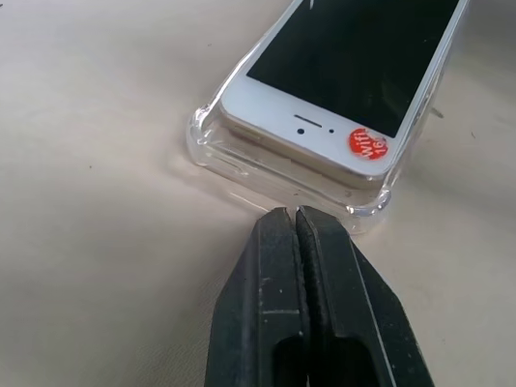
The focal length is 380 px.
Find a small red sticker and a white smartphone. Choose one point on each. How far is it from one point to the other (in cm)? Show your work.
Small red sticker: pixel (370, 147), depth ≈ 10.2 cm
White smartphone: pixel (335, 84), depth ≈ 11.3 cm
Difference across the image ≈ 2.2 cm
Depth difference = 11.3 − 10.2 = 1.1 cm
Total distance = √(difference across the image² + depth difference²) = √(2.2² + 1.1²) = 2.5 cm
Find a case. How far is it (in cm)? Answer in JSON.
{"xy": [275, 175], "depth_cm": 10.6}
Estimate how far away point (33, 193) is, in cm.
10.0
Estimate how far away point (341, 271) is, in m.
0.066
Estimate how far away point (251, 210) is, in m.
0.109
